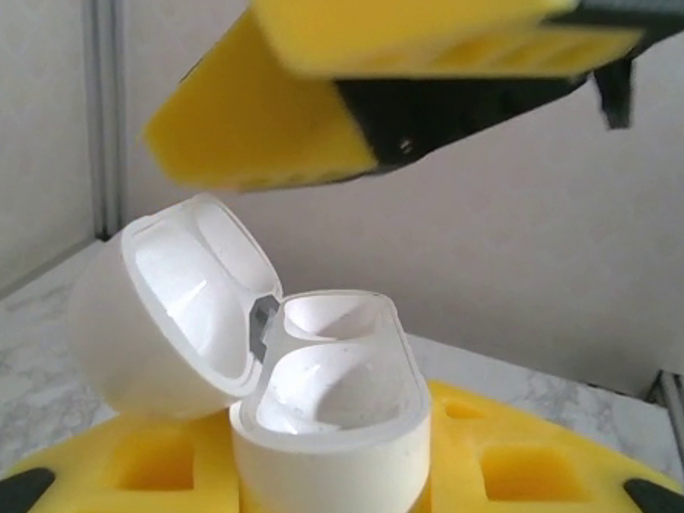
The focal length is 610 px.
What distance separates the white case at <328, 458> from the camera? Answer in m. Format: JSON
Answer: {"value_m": 0.056}
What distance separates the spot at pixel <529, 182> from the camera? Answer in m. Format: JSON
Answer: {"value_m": 0.659}
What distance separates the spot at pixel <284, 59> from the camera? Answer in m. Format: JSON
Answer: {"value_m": 0.079}
